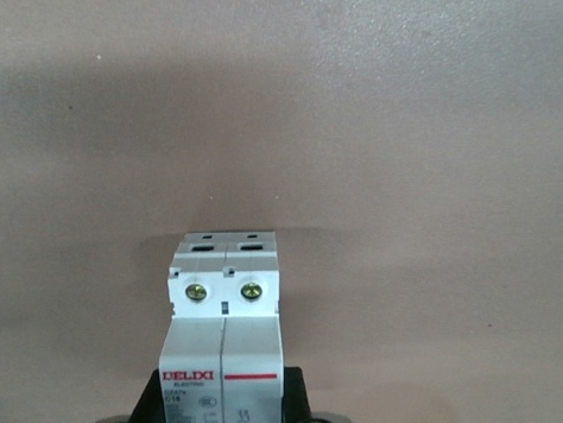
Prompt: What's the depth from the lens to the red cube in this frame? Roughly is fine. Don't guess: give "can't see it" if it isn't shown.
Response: can't see it

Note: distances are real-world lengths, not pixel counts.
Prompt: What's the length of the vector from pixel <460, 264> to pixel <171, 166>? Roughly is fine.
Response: 0.13 m

